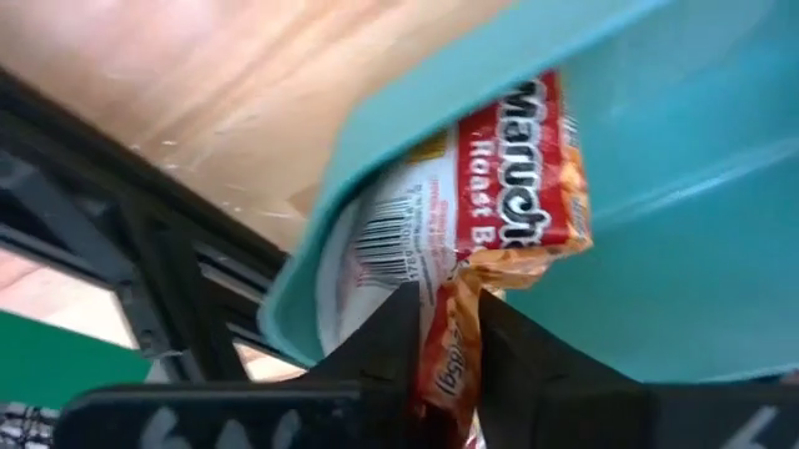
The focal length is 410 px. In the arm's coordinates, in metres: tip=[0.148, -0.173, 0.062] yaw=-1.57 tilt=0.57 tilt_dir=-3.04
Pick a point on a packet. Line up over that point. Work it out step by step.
Packet: at (470, 216)
Spot straight below the gripper: (418, 137)
Offset right in the picture ≈ 0.006 m
Offset up in the picture ≈ 0.028 m (measured parallel to the ground, though from here the point appears below the landing spot)
Picture right, in the arm's axes = (cos(yaw), sin(yaw)) = (cos(-1.57), sin(-1.57)) = (0.001, -1.000)
Picture up, in the arm's axes = (-sin(yaw), cos(yaw)) = (1.000, 0.001)
Move = offset right · picture right + offset up · picture up = 0.006 · (0.001, -1.000) + 0.028 · (1.000, 0.001) = (0.028, -0.006) m
New position = tip + move = (0.148, -0.173) + (0.028, -0.006) = (0.176, -0.179) m
Distance to move = √(0.028² + (-0.006)²) = 0.029 m
Lined up before moving (within 0.02 m)? 0.029 ≥ 0.02, so no
